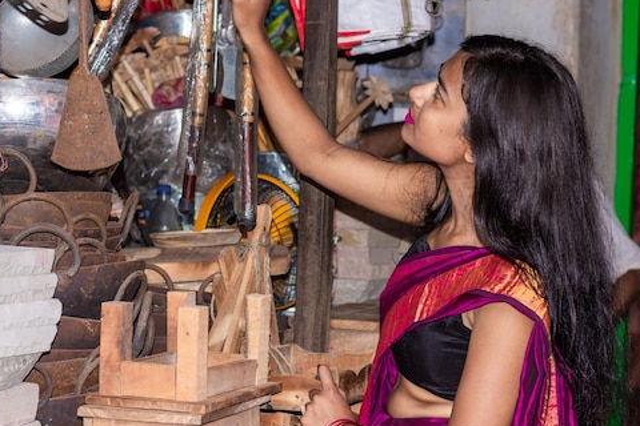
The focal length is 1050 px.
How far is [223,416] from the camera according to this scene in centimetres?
211

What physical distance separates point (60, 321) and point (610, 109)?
298cm

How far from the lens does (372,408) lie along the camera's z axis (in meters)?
2.35

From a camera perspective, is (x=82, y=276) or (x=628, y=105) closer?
(x=82, y=276)

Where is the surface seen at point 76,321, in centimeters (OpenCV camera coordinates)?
(-52, 23, 225)

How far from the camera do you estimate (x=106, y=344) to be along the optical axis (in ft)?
6.84

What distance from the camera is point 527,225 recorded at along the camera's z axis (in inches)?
83.3

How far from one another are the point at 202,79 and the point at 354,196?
1.62 ft

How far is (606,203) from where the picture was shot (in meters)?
3.05

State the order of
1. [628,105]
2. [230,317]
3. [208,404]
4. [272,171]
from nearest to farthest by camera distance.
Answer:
[208,404], [230,317], [272,171], [628,105]

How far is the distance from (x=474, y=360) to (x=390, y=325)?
0.33 meters

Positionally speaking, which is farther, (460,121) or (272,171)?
(272,171)

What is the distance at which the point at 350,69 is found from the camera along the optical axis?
142 inches

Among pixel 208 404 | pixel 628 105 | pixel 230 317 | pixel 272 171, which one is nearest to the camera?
pixel 208 404

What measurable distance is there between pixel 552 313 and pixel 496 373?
196mm

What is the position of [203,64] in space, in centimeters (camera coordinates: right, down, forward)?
(-29, -38, 267)

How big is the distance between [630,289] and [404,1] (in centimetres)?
134

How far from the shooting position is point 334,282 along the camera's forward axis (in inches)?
135

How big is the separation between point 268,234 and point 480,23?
6.35 ft

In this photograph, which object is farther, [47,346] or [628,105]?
[628,105]

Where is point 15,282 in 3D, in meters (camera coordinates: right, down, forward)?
(-0.58, 0.13, 2.01)

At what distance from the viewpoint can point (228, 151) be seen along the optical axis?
325 centimetres

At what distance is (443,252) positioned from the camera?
2.24m
